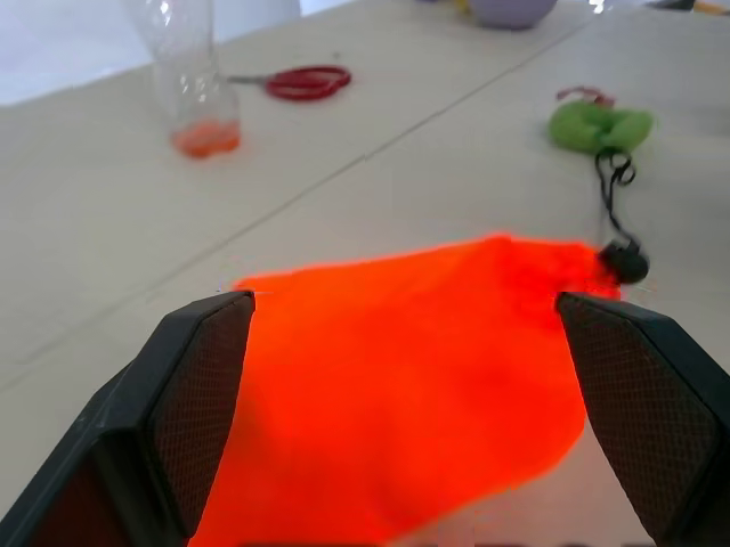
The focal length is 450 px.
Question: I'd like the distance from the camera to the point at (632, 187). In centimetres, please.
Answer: 29.3 centimetres.

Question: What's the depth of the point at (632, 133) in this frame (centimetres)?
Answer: About 32.0 centimetres.

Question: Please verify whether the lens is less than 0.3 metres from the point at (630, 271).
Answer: Yes.

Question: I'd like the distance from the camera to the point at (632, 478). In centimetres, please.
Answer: It's about 7.4 centimetres away.

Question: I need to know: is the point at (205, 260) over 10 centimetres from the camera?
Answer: Yes.

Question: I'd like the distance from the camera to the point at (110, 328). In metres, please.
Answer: Maybe 0.226 metres.

